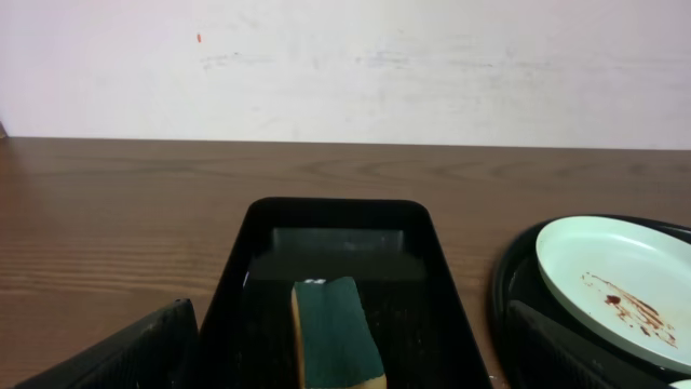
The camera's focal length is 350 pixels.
1. How far away is the small tray at 323,243 from the hand's fingertips? Roughly is fine.
Estimated at 0.28 metres.
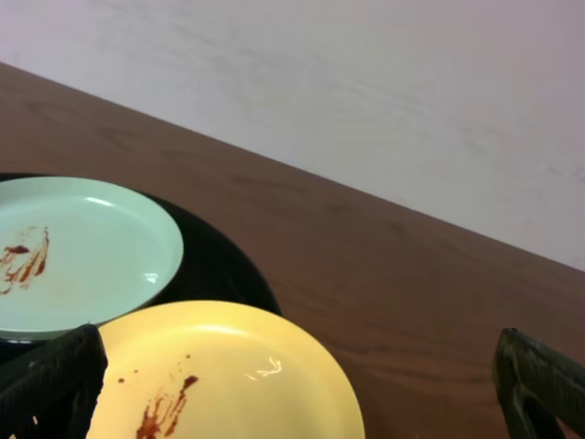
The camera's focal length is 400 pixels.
2. How far away is the back mint plate at 42,249 from the hand's fingertips? Roughly is fine.
Estimated at 0.29 metres.
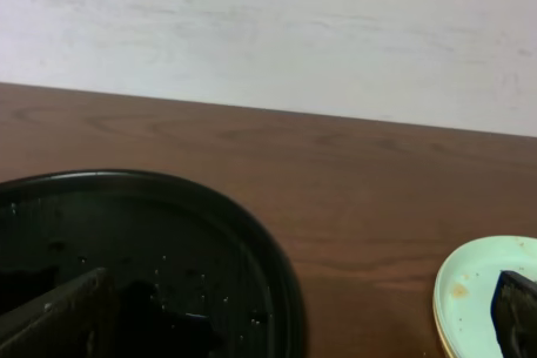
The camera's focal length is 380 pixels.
3. How far away is the top plate at 480,311 from the hand's fingertips? Roughly is fine.
Estimated at 0.25 metres.
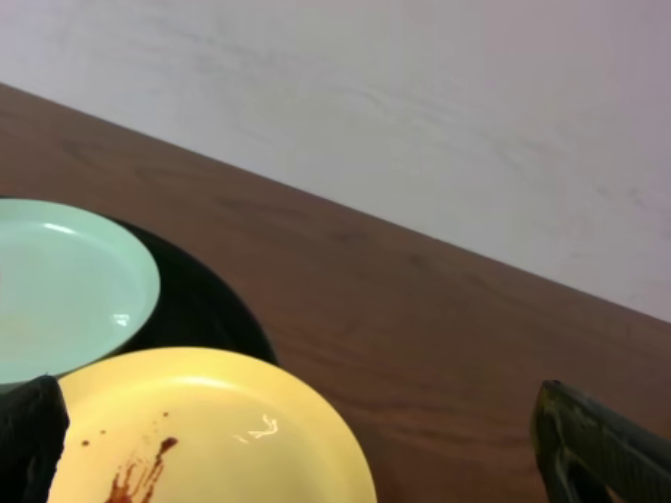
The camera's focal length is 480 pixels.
4. How far away is the yellow plate at 224,440 from the hand's fingertips? Roughly is fine.
Estimated at 0.17 metres.
